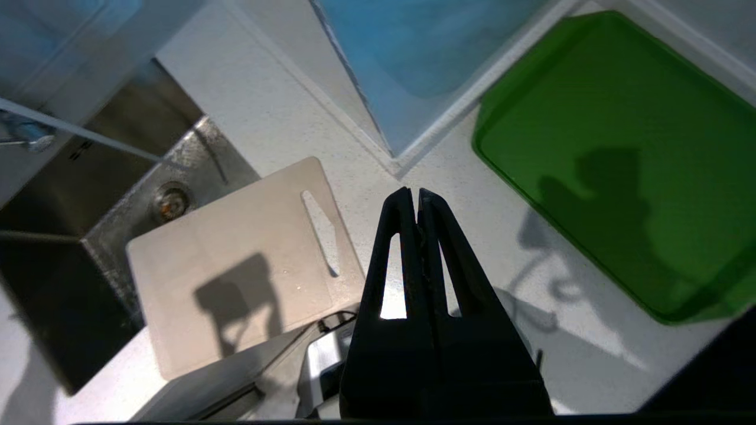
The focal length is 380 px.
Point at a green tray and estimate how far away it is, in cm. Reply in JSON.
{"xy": [621, 153], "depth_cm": 55.6}
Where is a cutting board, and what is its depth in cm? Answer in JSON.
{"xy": [236, 265], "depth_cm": 64.3}
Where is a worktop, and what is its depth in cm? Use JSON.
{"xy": [259, 106], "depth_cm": 71.8}
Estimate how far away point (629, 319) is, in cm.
51.2
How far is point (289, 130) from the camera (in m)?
0.682
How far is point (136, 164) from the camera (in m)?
0.911
